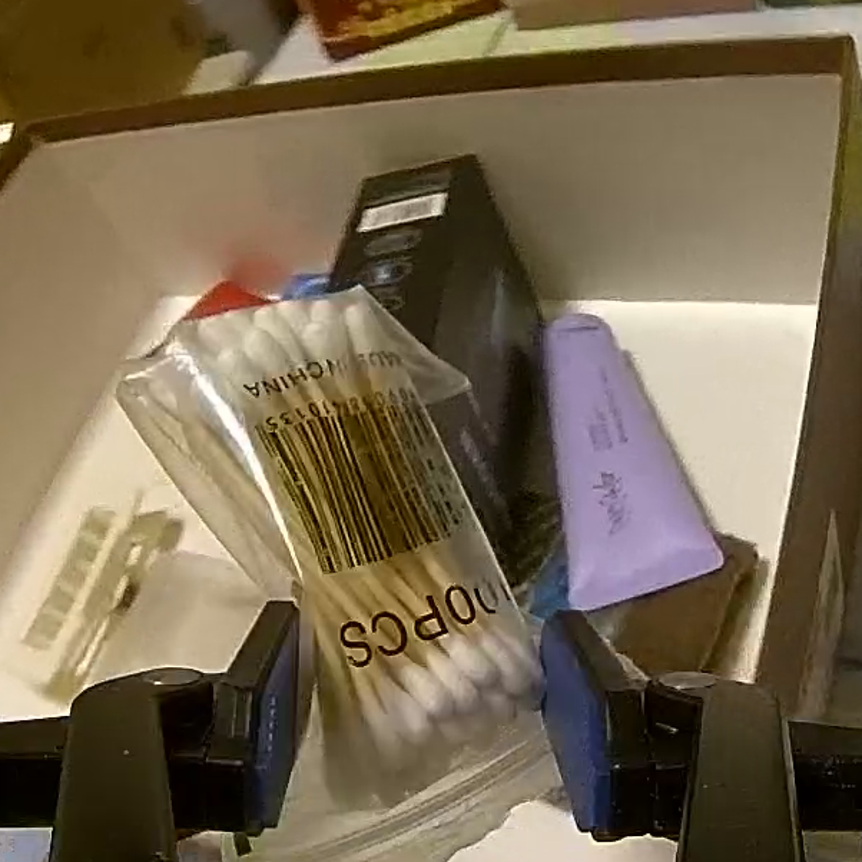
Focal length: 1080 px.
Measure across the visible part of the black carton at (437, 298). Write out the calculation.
Physical size: about 11.7 cm
Edge pixels: (384, 175), (518, 487)
Size in pixels = sqrt((518 - 384)^2 + (487 - 175)^2) = 340 px
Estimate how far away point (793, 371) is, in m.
0.356
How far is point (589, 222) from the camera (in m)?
0.375
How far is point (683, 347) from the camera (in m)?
0.382
